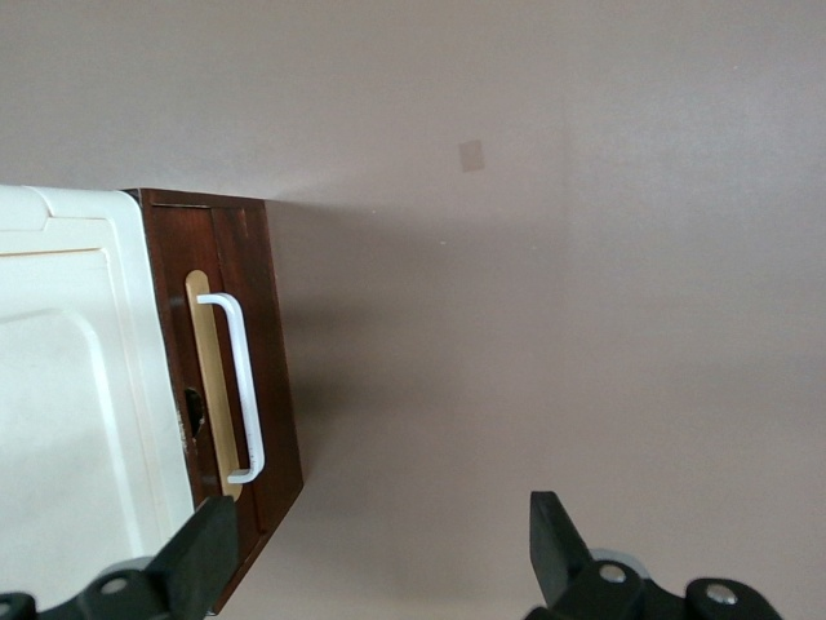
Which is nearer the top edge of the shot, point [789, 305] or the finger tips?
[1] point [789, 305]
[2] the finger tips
[1]
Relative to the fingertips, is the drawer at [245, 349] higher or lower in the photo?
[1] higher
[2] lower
[1]
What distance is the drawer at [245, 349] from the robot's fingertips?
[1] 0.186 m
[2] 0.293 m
[2]
